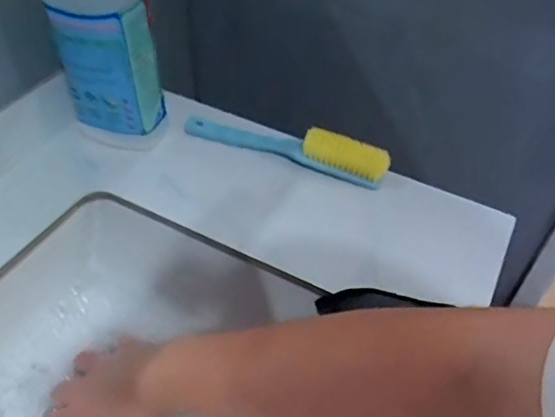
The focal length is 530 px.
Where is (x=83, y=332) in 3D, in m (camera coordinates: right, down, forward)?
(-0.192, 0.123, 0.524)

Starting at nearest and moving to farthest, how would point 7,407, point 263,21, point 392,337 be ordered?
point 392,337
point 7,407
point 263,21

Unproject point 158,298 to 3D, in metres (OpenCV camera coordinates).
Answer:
(-0.120, 0.091, 0.534)

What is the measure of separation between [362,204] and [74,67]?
1.028 feet

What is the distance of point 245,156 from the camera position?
0.57m

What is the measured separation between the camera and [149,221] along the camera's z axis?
52.0 centimetres

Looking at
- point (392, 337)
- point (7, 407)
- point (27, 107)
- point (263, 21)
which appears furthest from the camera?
point (263, 21)

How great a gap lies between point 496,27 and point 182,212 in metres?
0.47

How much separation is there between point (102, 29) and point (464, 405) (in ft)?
1.38

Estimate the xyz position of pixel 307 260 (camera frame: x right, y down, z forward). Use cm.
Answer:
(2.8, 4.7, 48.5)

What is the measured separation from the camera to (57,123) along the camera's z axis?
0.55 meters

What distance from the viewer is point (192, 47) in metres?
0.77

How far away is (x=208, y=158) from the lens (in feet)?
1.86

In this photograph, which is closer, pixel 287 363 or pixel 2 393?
pixel 287 363

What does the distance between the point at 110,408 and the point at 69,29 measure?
0.34 metres

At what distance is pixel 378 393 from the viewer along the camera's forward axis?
1.020 ft

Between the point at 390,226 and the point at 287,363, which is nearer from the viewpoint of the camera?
the point at 287,363

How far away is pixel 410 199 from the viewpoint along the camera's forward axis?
1.775ft

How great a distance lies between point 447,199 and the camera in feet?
1.77

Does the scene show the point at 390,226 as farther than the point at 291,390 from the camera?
Yes

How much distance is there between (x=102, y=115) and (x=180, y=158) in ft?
0.30

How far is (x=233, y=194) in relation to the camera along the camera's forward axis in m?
0.53

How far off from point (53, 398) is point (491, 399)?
381 mm
